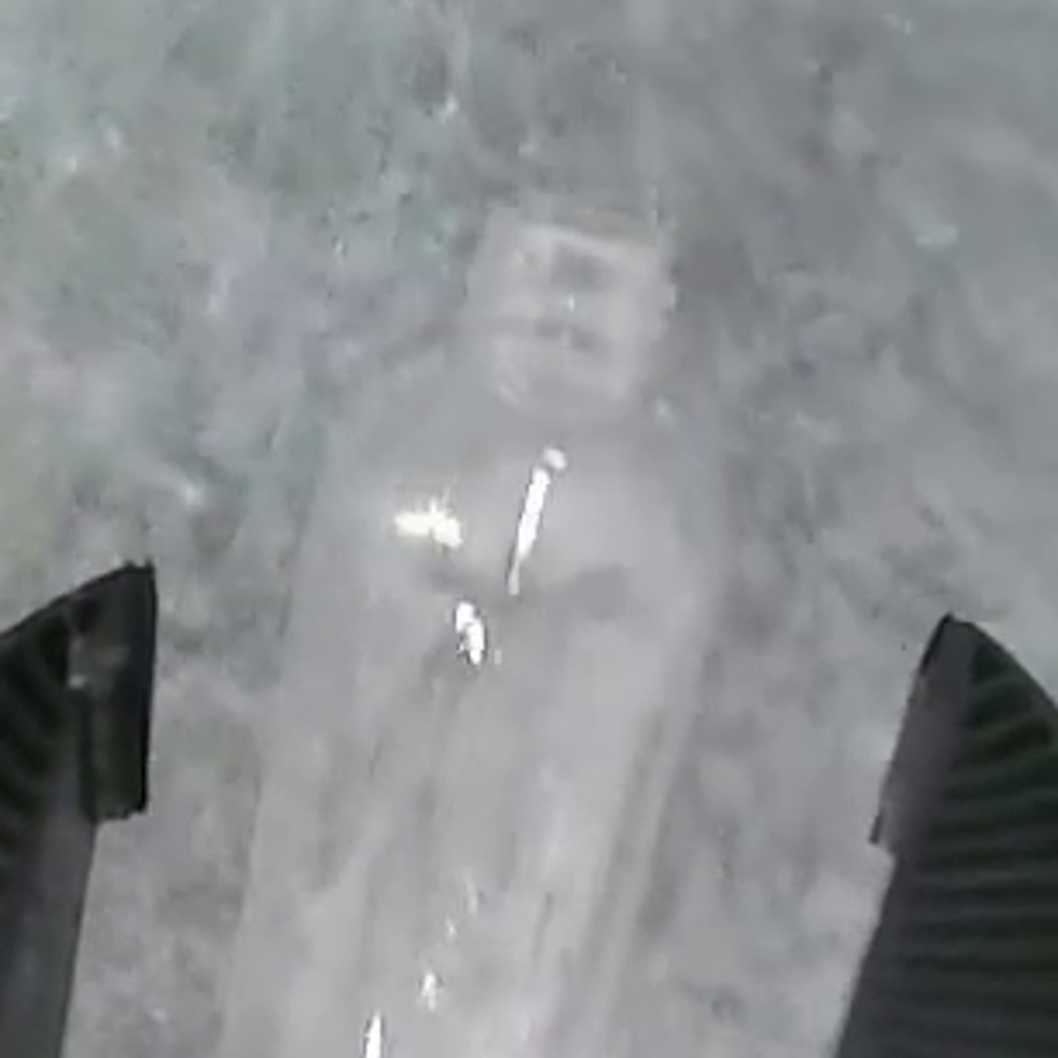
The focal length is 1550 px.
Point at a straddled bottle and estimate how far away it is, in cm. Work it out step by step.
Position in the image: (492, 686)
Opposite edges: (282, 685), (673, 753)
Size in the image = √((673 - 282)² + (753 - 685)²) = 397 px
Actual size ≈ 5.0 cm
Depth = focal length × actual size / size in the image = 1550 × 5.0 / 397 = 19.5 cm
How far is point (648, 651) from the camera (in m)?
0.19
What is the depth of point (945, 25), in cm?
16.7
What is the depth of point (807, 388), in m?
0.18
